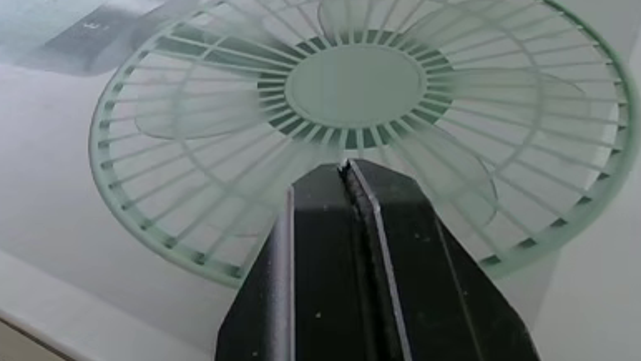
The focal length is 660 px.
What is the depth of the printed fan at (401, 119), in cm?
12.9
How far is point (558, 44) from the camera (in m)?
0.141
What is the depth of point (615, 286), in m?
0.094
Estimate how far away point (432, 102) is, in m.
0.131
